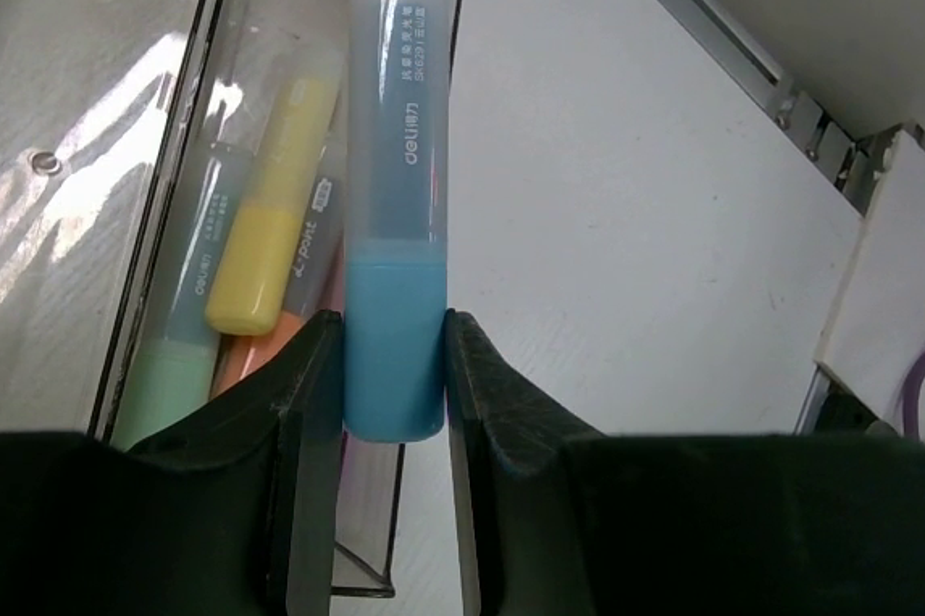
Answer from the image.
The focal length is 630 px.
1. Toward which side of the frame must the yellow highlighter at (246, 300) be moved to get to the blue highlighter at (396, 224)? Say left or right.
right
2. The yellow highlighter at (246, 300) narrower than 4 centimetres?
yes
